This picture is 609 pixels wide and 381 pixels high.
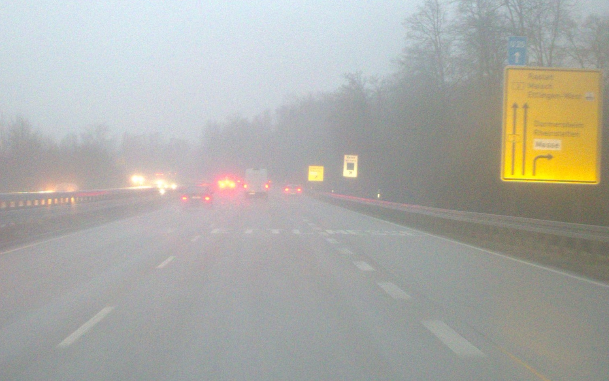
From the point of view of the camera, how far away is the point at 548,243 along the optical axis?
42427 mm

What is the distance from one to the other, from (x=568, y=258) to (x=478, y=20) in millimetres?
7718

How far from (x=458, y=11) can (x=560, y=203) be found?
21.6ft

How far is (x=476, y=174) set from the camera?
140ft

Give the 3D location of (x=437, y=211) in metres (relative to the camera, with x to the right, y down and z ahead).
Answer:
(4.10, 0.64, 42.81)

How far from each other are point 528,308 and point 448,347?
2.71 meters

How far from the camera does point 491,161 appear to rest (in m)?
42.6

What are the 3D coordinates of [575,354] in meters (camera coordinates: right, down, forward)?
(8.24, 4.96, 42.29)

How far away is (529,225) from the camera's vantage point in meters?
42.5

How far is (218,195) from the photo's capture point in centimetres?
7450

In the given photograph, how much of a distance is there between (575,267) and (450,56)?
293 inches

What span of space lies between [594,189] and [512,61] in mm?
4606

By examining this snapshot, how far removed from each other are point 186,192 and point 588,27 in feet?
119

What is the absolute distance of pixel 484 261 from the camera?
42.5 metres

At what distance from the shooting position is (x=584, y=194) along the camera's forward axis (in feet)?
139

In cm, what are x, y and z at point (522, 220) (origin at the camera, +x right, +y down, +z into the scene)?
(667, 92, 4256)

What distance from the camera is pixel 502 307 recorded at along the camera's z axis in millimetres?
42596

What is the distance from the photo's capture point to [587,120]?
42.4m
